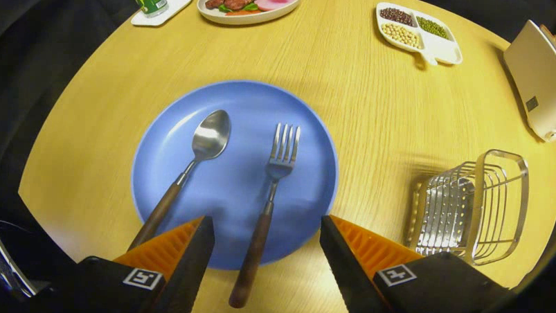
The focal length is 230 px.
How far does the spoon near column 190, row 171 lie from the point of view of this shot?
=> 22 centimeters
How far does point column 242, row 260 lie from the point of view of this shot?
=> 18 centimeters
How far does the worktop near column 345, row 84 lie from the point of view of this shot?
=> 25 centimeters
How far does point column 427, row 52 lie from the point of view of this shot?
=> 24 centimeters
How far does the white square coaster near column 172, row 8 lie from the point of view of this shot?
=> 35 centimeters
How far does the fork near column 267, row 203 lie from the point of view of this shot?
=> 20 centimeters
